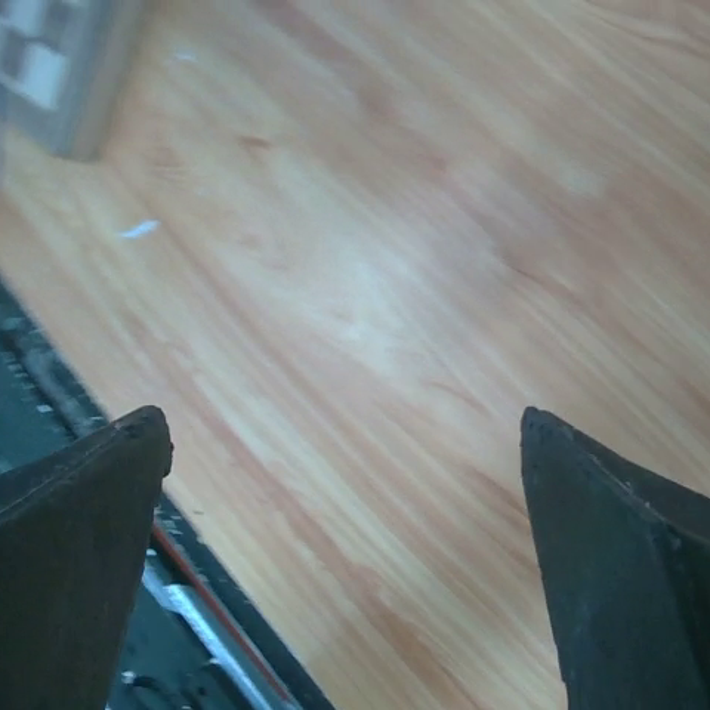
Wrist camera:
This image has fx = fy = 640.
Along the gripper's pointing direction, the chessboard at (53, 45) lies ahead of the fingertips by 30.3 cm.
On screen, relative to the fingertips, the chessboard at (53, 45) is higher.
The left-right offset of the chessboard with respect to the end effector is 18.2 cm left.
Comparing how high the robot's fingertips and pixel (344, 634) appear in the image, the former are higher.
